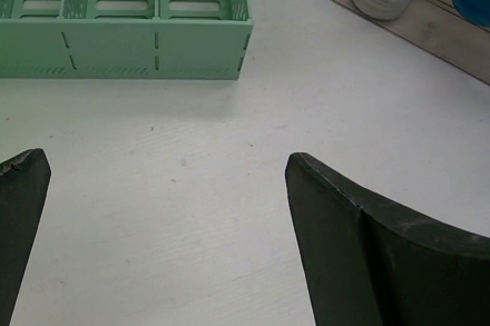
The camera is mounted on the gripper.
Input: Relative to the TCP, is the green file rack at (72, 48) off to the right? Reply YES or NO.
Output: NO
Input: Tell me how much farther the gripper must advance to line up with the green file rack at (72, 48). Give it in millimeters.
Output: roughly 209 mm
